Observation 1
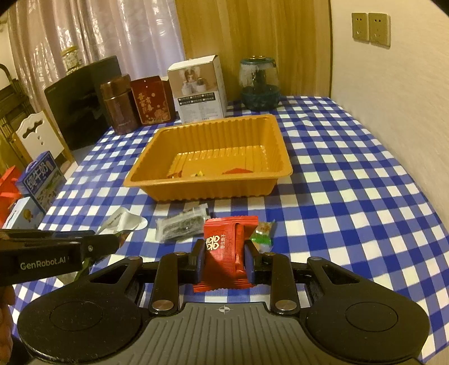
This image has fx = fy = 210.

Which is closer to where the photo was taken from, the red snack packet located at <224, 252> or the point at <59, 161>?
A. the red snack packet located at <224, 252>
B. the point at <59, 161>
A.
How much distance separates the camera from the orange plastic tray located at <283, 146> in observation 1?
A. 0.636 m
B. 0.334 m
B.
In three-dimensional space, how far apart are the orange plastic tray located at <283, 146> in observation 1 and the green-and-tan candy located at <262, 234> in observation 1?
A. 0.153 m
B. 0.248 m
A.
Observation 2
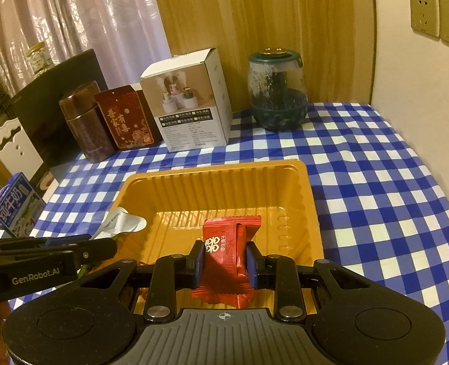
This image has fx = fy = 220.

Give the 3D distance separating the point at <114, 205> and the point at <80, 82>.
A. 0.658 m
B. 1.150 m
A.
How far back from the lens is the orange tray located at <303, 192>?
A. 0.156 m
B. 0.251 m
B.
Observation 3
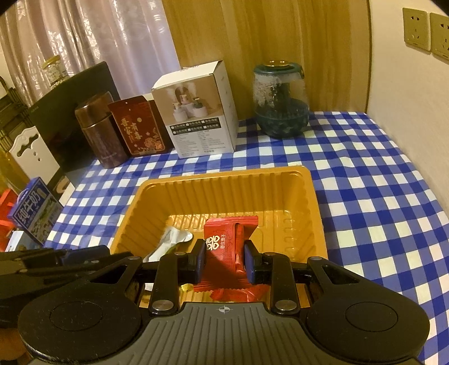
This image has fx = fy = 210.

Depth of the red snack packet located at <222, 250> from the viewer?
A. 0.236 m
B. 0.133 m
B.
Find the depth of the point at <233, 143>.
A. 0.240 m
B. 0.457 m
B.
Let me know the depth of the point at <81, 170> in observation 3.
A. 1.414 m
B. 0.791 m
B.
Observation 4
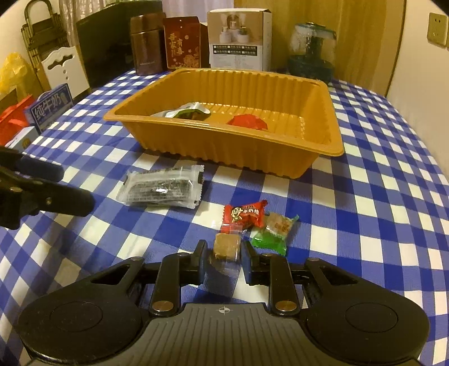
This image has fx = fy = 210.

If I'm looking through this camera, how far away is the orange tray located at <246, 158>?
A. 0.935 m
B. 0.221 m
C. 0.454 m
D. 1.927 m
B.
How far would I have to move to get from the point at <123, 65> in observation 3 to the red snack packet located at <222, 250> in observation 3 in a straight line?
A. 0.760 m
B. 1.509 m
B.
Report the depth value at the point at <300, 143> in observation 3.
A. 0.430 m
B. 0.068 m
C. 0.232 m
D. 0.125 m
A.
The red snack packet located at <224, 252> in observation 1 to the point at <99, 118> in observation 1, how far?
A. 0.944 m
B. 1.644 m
A.
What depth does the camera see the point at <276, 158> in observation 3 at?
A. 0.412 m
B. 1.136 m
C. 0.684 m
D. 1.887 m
A.
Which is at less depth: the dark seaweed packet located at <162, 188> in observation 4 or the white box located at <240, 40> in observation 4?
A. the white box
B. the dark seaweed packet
B.
